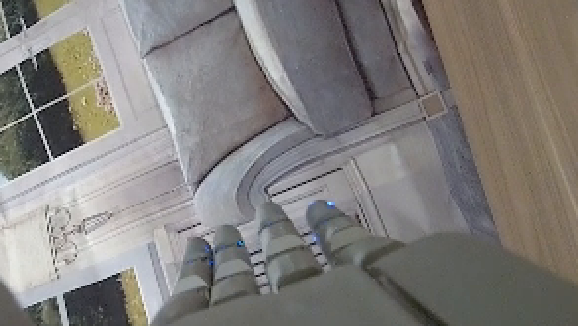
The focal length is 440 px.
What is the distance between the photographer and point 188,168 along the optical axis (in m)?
0.610

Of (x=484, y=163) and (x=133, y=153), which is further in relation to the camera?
(x=133, y=153)

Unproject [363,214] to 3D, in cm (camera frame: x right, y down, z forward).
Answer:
(8.6, 6.1, 59.2)

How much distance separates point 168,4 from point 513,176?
45.8cm

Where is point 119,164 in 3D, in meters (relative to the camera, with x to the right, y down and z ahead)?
(-0.253, 0.001, 0.616)

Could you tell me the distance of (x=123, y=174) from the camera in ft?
2.016

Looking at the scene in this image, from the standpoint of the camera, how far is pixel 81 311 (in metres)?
0.573

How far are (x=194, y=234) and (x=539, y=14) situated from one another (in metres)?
0.412

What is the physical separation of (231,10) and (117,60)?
0.584ft

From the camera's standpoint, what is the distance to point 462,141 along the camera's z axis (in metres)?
0.600

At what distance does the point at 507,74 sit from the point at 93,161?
1.670ft

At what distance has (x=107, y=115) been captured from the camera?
61.7 cm

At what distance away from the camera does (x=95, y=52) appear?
61.5cm

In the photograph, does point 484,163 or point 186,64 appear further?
point 186,64

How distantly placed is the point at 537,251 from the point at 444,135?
0.516ft

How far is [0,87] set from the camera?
61.0 centimetres

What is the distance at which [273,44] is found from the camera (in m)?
0.616

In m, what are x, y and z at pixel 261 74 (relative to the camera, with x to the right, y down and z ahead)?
(-0.043, -0.112, 0.620)

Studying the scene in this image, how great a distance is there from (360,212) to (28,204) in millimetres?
492

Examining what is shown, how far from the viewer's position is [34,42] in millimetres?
612
